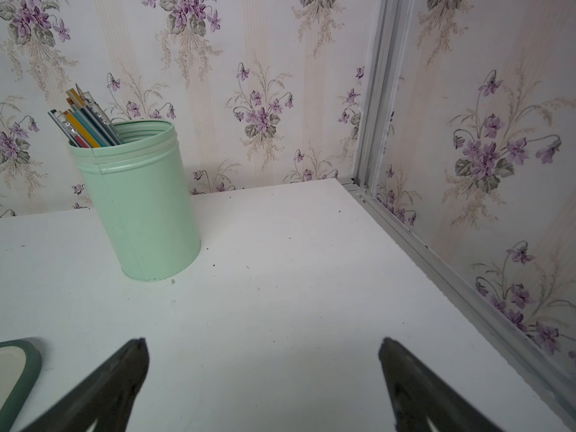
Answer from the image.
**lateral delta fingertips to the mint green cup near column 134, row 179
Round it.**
12 centimeters left

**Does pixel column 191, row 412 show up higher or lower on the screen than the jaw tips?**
lower

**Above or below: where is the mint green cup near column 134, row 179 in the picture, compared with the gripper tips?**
above

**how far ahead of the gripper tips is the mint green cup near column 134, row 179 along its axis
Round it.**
about 17 centimeters

